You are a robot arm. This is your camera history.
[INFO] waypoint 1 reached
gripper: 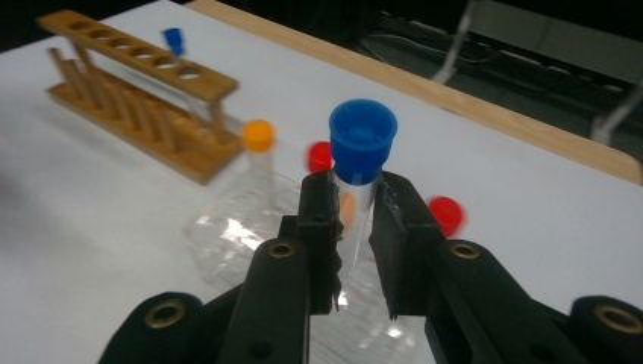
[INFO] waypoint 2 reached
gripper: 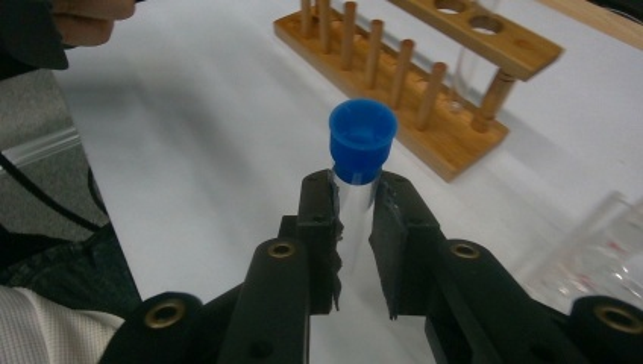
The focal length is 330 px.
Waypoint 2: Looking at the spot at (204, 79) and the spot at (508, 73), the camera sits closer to the spot at (508, 73).
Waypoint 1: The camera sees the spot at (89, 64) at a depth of 0.387 meters.
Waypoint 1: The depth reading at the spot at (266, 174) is 0.226 meters.
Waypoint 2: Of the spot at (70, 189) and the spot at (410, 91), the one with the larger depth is the spot at (70, 189).
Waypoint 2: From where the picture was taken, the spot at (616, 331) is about 0.050 meters away.
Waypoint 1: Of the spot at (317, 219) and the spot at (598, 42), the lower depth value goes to the spot at (317, 219).
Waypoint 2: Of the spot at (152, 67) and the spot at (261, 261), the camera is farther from the spot at (152, 67).
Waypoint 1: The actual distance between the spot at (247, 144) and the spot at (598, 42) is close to 1.719 meters.
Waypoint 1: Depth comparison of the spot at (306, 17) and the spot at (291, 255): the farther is the spot at (306, 17).
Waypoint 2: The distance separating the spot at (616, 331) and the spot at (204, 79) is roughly 0.328 meters.
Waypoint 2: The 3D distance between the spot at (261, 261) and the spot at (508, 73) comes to 0.200 meters.
